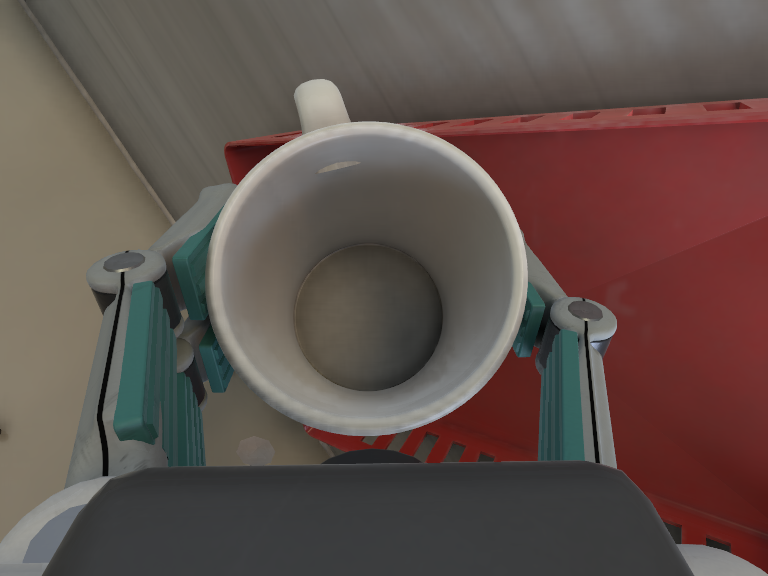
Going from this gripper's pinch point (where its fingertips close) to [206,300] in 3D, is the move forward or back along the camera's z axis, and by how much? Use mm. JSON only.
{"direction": "back", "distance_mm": 35}

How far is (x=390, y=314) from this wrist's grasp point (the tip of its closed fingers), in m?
0.06

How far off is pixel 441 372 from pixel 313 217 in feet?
0.23

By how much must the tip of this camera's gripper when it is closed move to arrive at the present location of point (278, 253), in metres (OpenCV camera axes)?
(-0.032, -0.005, 0.010)

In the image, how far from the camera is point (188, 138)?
37.2cm

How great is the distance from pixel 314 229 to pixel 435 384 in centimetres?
7.5

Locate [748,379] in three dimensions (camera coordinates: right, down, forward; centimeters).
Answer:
(19.1, 4.8, 21.3)

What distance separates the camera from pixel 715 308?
0.676ft

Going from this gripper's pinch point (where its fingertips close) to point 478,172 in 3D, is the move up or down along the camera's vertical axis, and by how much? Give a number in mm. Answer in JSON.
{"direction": "up", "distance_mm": 23}

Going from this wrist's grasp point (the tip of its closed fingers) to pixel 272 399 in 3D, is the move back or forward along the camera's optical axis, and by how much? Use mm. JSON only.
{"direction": "back", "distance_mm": 40}

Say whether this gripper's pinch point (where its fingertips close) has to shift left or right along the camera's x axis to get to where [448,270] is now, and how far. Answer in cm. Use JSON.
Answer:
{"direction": "right", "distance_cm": 3.1}

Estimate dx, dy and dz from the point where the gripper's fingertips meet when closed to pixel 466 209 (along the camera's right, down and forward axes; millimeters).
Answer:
(29, -16, -12)

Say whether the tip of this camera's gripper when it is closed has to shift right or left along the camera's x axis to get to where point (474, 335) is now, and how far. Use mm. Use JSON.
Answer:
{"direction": "right", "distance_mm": 32}

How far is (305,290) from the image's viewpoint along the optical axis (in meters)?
0.19

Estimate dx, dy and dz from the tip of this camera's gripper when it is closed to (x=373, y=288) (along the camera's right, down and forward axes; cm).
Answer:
(0.0, 0.7, 5.7)

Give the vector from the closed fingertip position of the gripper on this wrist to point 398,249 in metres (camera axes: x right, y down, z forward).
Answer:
(0.012, -0.011, 0.060)

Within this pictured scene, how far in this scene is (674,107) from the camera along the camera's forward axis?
0.17 m

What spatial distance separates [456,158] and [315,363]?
11.2 cm

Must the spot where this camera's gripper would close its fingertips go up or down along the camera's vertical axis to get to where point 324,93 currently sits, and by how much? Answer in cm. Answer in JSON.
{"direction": "up", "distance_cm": 5.1}

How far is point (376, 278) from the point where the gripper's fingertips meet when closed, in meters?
0.06
